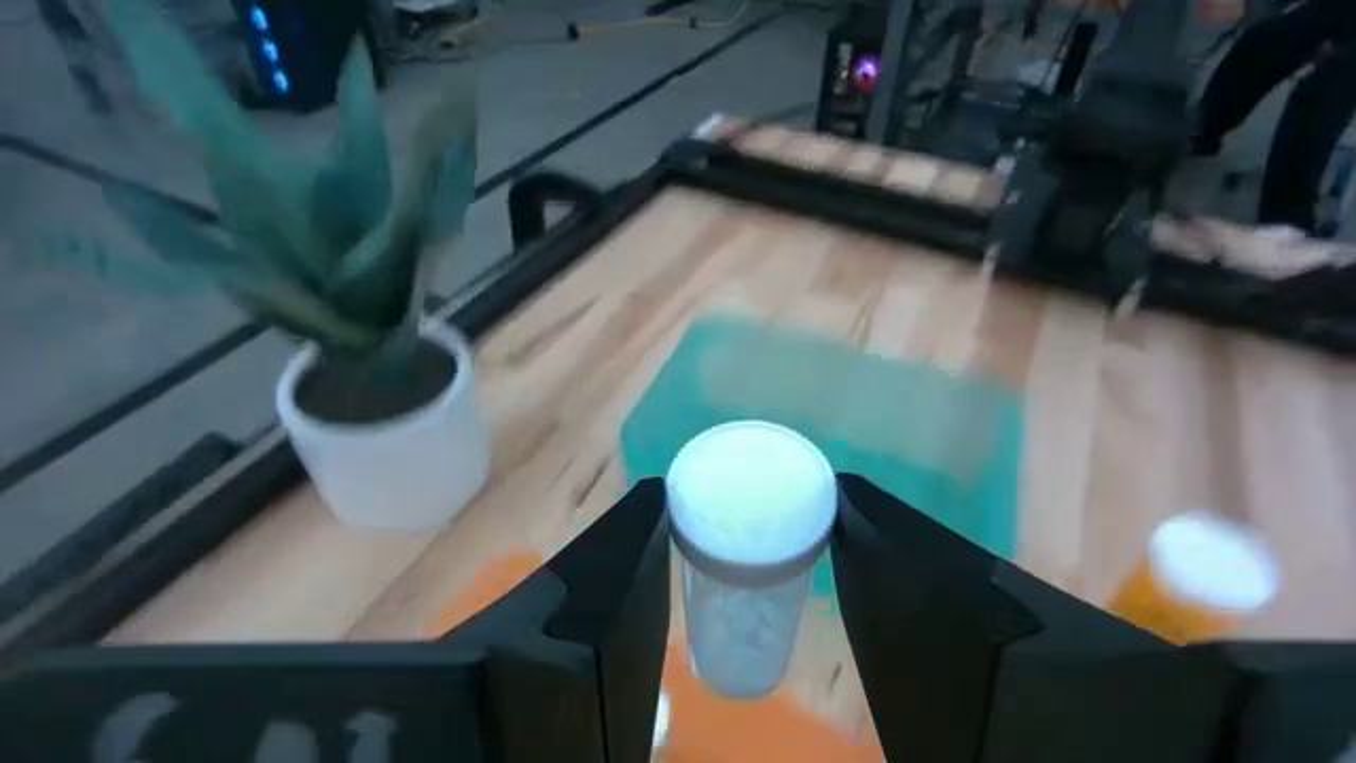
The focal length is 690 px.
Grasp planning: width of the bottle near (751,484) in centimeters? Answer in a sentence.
It's about 2.0 centimeters across.
